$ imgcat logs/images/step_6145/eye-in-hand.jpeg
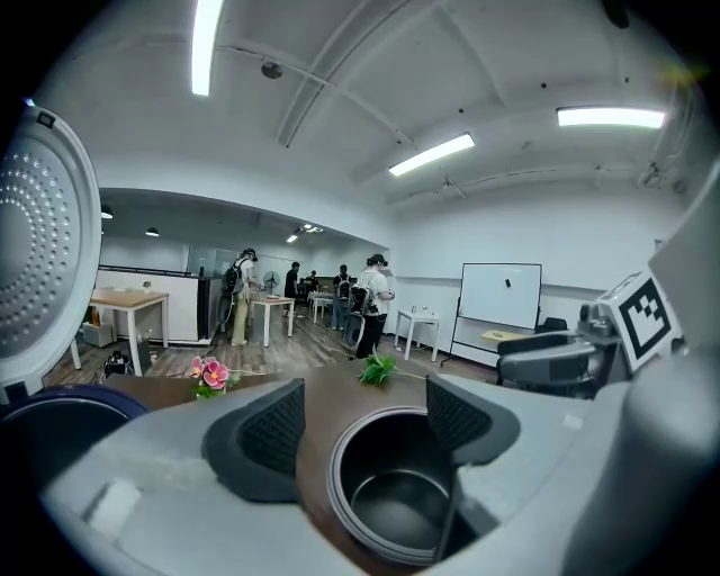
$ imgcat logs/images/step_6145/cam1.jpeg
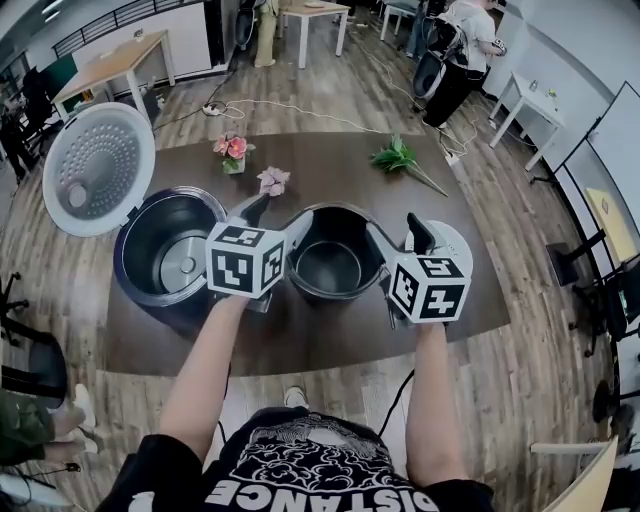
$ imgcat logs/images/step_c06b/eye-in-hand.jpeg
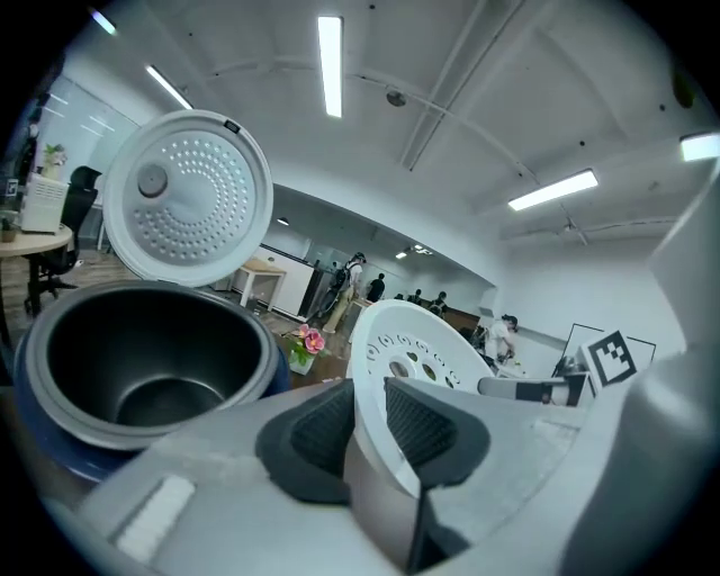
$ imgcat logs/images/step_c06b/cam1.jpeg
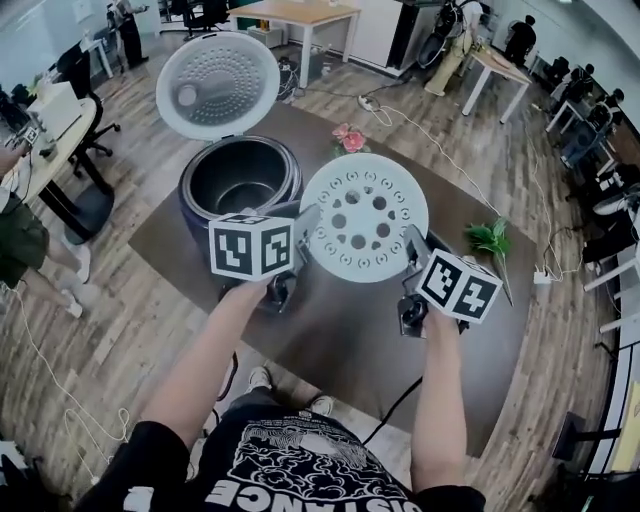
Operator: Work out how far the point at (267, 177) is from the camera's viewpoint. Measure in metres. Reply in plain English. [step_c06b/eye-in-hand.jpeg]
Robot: The scene depth at the point at (267, 177) is 0.23m.
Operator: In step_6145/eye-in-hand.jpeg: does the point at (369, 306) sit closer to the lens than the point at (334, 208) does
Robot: Yes.
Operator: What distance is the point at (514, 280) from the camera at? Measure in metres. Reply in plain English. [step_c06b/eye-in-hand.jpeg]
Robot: Relative to the camera, the point at (514, 280) sits at a depth of 2.70m.
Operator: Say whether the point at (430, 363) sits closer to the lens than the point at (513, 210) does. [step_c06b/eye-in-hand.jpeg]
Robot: Yes.
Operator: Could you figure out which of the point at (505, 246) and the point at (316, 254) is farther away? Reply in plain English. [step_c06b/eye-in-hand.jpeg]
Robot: As for the point at (505, 246) and the point at (316, 254), the farther away is the point at (316, 254).
